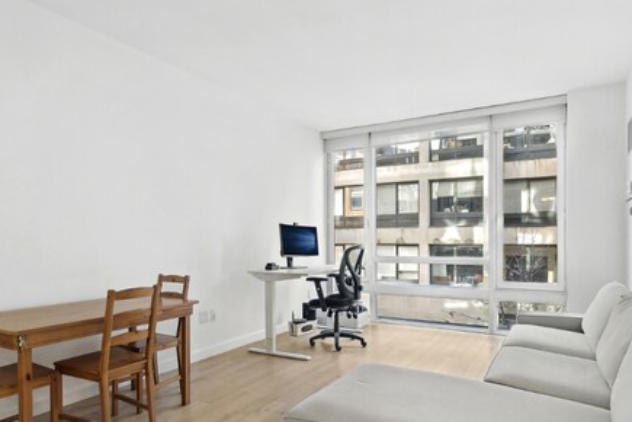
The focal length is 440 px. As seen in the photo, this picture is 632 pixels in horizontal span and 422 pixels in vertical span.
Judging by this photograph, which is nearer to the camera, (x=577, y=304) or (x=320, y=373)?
(x=320, y=373)

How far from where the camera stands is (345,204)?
20.7ft

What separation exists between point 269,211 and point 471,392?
11.7 feet

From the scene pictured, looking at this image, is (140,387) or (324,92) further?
(324,92)

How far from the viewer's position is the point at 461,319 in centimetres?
548

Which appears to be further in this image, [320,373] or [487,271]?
[487,271]

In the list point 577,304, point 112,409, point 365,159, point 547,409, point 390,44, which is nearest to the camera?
point 547,409

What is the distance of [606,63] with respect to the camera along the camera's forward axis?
3976 millimetres

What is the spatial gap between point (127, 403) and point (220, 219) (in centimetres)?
195

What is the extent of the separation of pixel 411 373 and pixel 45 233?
2529mm

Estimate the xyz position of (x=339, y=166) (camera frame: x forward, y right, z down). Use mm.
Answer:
(6400, 332, -618)

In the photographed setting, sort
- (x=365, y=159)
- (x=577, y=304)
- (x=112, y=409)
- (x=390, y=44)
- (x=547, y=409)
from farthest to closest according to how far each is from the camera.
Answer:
(x=365, y=159) → (x=577, y=304) → (x=390, y=44) → (x=112, y=409) → (x=547, y=409)

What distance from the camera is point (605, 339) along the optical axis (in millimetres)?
2339

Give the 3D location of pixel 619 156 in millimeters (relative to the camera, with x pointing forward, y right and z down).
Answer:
(4426, 3008, -525)

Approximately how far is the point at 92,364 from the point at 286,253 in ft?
8.20

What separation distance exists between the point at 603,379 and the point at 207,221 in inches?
133

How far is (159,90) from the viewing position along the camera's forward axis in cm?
387

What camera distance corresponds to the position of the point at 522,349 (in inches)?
105

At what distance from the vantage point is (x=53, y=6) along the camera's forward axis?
9.95 feet

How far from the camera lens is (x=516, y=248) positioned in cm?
513

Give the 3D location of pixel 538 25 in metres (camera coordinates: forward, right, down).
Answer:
(3.29, 1.60, -1.32)

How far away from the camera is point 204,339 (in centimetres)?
414

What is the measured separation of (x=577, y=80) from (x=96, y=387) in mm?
5066
